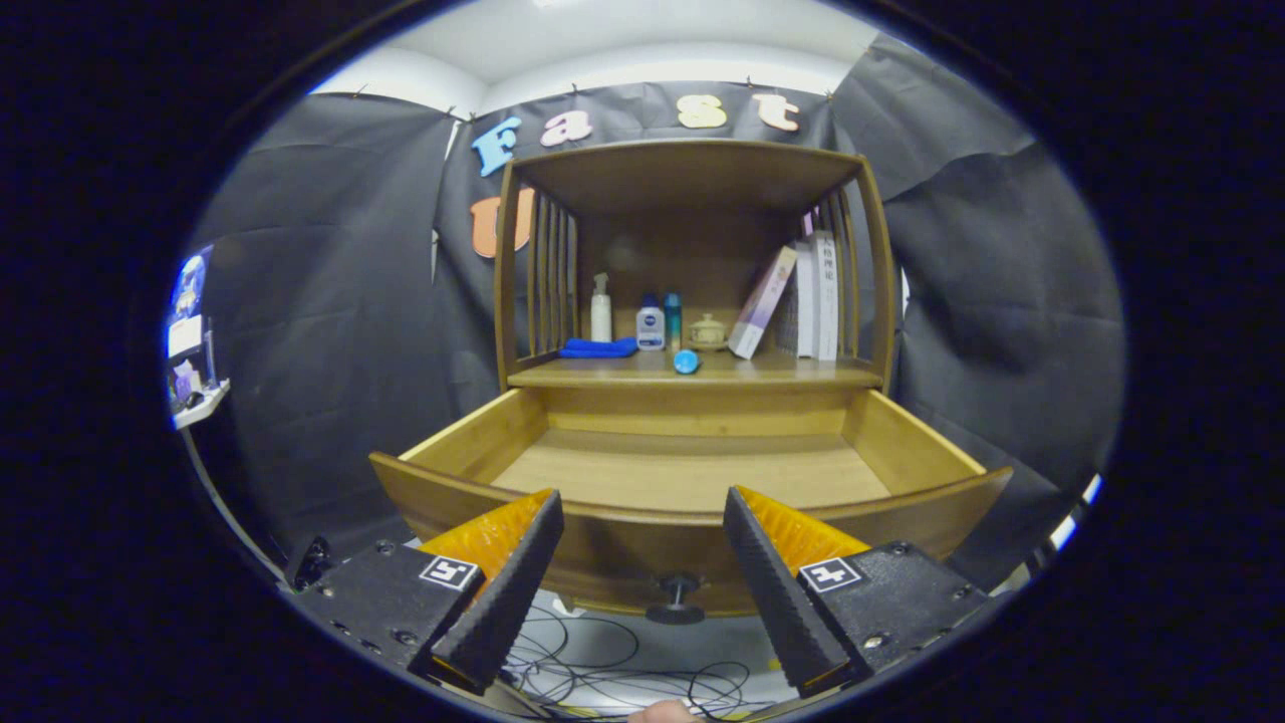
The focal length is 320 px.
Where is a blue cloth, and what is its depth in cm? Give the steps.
Location: (582, 349)
Edges: (562, 349), (636, 347)
Apparent span = √((636 − 562)² + (349 − 347)²) = 74 px
Real span ≈ 14.5 cm
Distance from the camera = focal length × real span / apparent span = 320 × 14.5 / 74 = 62.7 cm
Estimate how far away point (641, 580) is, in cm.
17.0
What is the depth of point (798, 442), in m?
0.44
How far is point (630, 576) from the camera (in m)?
0.17
